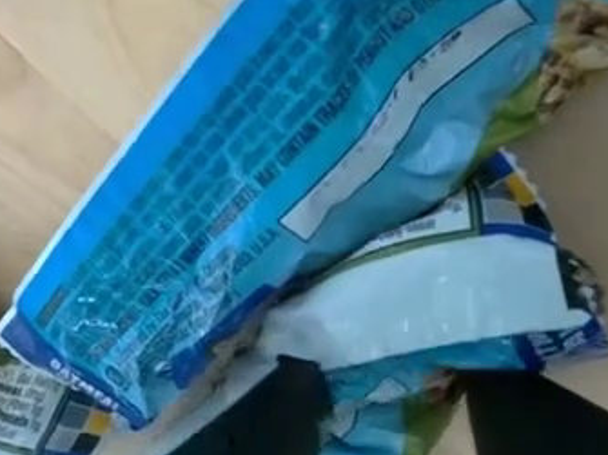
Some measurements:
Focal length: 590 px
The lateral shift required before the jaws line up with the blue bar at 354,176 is 0.8 cm left.
